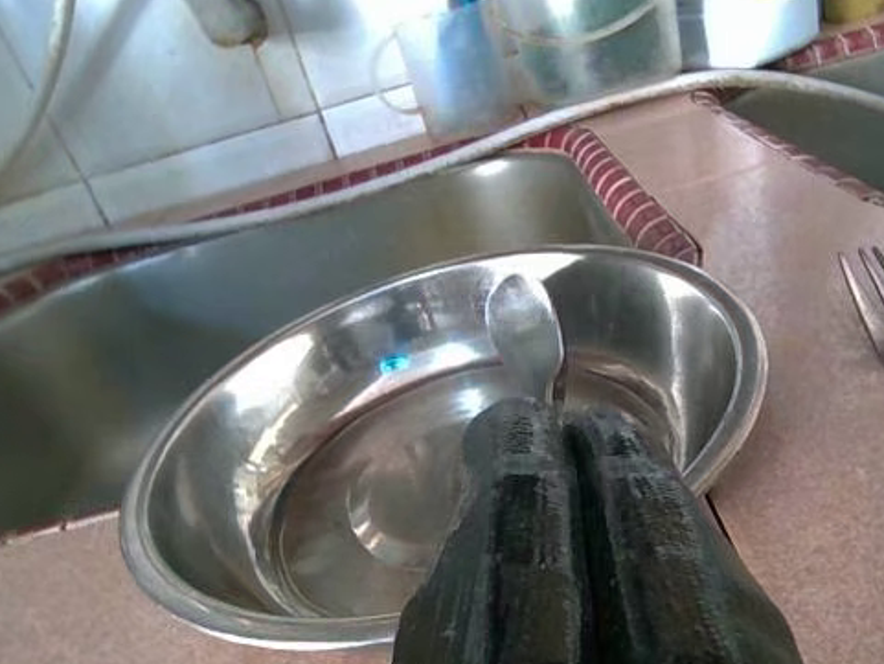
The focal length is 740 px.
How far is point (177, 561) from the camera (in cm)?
15.9
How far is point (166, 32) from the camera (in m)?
0.52
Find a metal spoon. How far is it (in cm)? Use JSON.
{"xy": [522, 317], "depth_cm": 19.2}
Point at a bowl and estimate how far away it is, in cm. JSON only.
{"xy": [293, 501], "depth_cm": 21.1}
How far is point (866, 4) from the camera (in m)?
0.51
